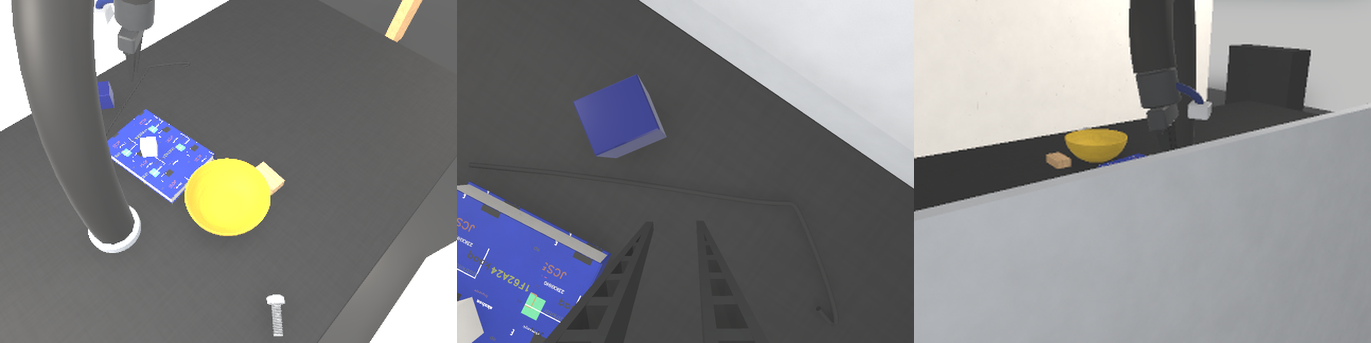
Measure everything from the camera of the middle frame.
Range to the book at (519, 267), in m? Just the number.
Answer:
0.168
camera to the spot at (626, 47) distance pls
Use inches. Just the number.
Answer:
7.2
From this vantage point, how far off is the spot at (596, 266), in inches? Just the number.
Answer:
6.6
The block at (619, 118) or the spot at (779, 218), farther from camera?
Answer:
spot at (779, 218)
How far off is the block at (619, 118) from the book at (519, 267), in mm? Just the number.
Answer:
137
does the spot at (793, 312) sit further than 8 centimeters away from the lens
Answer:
yes
